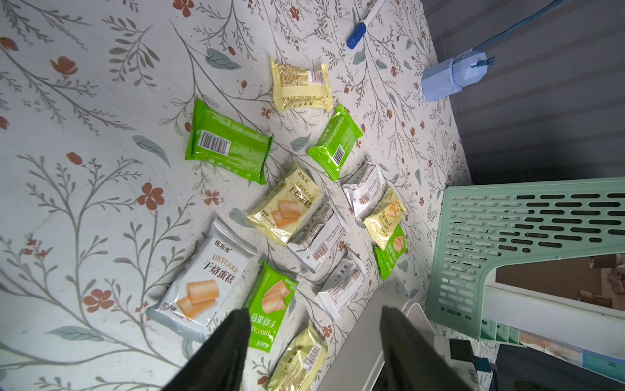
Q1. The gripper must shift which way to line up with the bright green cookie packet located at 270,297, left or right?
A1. It's left for the bright green cookie packet located at 270,297.

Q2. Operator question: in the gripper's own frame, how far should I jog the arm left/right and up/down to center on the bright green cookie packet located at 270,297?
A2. The in-plane displacement from the gripper axis to the bright green cookie packet located at 270,297 amounts to 0.043 m left and 0.102 m down.

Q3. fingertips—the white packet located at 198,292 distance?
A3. Close to 0.139 m.

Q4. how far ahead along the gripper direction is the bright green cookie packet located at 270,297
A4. 0.095 m more.

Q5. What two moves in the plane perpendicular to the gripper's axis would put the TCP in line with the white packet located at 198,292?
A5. The sideways and vertical offset from the gripper's axis to the white packet located at 198,292 is 0.098 m left and 0.068 m down.

